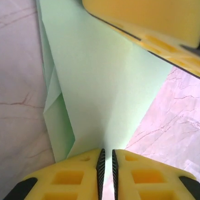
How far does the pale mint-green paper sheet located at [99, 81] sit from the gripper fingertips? 0.042 m
